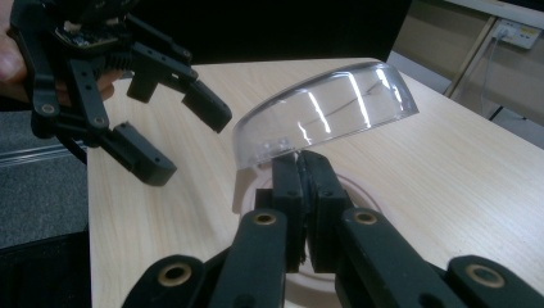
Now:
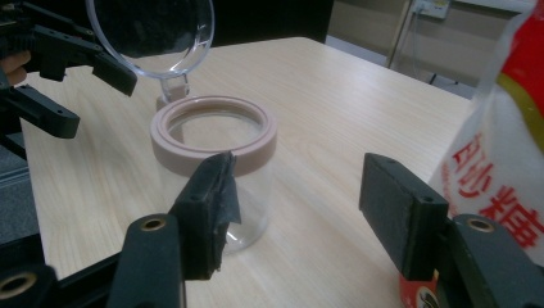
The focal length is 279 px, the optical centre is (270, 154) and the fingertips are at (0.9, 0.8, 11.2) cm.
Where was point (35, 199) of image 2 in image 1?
[90, 236]
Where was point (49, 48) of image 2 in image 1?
[143, 68]
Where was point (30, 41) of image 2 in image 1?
[125, 59]
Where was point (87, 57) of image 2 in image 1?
[180, 82]
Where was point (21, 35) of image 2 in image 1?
[118, 53]
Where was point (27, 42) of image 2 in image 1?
[122, 61]
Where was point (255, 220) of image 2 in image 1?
out of view
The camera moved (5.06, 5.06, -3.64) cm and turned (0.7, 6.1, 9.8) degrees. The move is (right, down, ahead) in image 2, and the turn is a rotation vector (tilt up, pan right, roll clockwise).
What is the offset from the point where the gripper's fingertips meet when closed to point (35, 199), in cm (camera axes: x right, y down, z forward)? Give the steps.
In image 1: (90, 236)
Lens distortion: small
With the camera's turn undone = (90, 236) rotated by (-0.7, -6.1, -9.8) degrees = (63, 281)
Disparity in y = 281 − 199 = 82 px
Pixels from centre = 281 − 154 = 127 px
Depth = (focal length × move down − pixels from centre × move ahead) / disparity = (279 × 5.06 − 127 × (-3.64)) / 82 = (1411.74 − (-462.28)) / 82 = 1874.02 / 82 = 22.9 cm
Right of the camera ≈ -19.5 cm
Down from the camera ≈ 3.7 cm
Offset = (right, down, depth) − fingertips = (-19.5, 3.7, 22.9) − (0.9, 0.8, 11.2) = (-20.4, 2.9, 11.7) cm
If I closed now, would that point be between the fingertips? no
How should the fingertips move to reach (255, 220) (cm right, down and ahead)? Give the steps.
In image 1: out of view, so can't triangulate
Depth by eye ≈ 19.9 cm
Right of the camera = (x − centre x) × depth / focal length = (255 − 270) × 19.9 / 279 = -1.1 cm
Down from the camera = (y − centre y) × depth / focal length = (220 − 154) × 19.9 / 279 = 4.7 cm
Offset = (right, down, depth) − fingertips = (-1.1, 4.7, 19.9) − (0.9, 0.8, 11.2) = (-2.0, 3.9, 8.7) cm
If I closed now, would that point be between the fingertips? no
